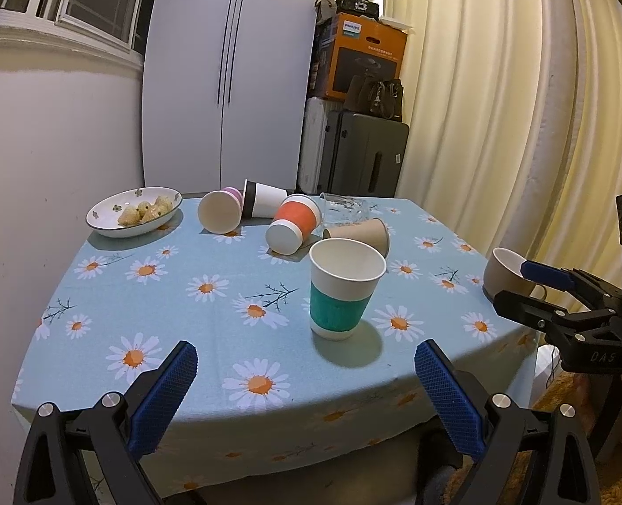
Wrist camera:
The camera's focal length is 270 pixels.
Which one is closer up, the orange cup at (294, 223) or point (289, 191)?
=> the orange cup at (294, 223)
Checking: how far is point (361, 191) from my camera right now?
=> 54.8 inches
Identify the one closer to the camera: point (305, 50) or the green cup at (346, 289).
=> the green cup at (346, 289)
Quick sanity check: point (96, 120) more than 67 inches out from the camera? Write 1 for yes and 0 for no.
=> 0
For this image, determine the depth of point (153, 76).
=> 44.3 inches
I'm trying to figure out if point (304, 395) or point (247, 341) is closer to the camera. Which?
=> point (304, 395)
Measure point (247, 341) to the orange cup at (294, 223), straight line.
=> 7.6 inches
